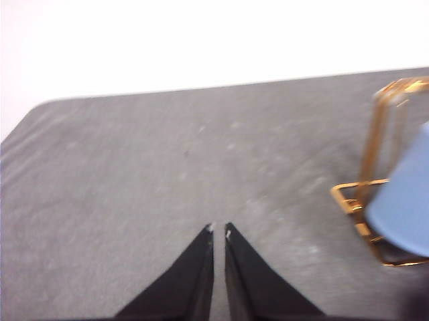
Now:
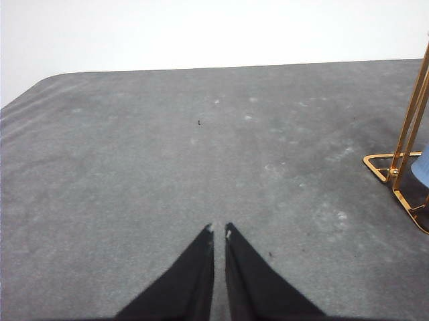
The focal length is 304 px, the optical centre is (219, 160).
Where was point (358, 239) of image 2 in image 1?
[325, 272]
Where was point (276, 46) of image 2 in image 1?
[255, 66]
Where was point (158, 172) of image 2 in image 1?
[154, 211]
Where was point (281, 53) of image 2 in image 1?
[261, 71]
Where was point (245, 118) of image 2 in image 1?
[228, 146]
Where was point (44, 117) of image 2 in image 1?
[41, 153]
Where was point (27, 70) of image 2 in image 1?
[16, 98]
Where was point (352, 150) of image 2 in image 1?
[323, 179]
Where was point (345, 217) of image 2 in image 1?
[316, 250]
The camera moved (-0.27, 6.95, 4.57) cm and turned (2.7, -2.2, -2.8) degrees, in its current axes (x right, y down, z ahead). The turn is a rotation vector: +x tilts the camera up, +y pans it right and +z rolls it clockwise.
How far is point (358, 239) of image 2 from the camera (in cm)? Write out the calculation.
Same point in image 1: (325, 272)
Lens distortion: small
Without the rotation = (325, 272) rotated by (-2.7, 2.2, 2.8) degrees = (334, 296)
Parallax in y = 296 - 239 = 57 px
Pixels from centre = 296 - 160 = 136 px
Depth = (focal length * move down - pixels from centre * move ahead) / parallax = (304 * 6.95 - 136 * 4.57) / 57 = (2112.8 - 621.52) / 57 = 1491.28 / 57 = 26.2 cm
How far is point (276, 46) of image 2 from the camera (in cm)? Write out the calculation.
Same point in image 1: (255, 66)
Lens distortion: small
Without the rotation = (255, 66) rotated by (-2.7, 2.2, 2.8) degrees = (271, 83)
Parallax in y = 83 - 46 = 37 px
Pixels from centre = 83 - 160 = -77 px
Depth = (focal length * move down - pixels from centre * move ahead) / parallax = (304 * 6.95 - (-77) * 4.57) / 37 = (2112.8 - (-351.89)) / 37 = 2464.69 / 37 = 66.6 cm
